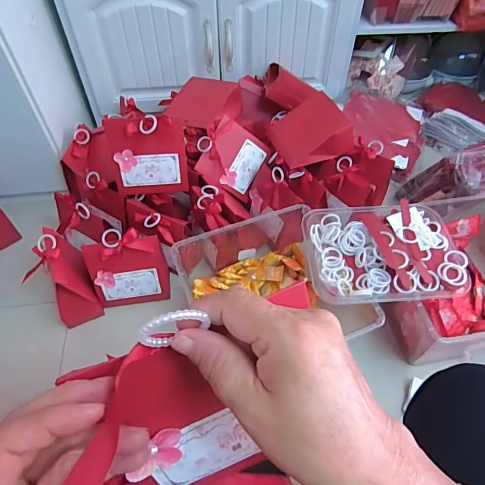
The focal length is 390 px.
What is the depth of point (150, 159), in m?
0.77
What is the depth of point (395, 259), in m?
0.67
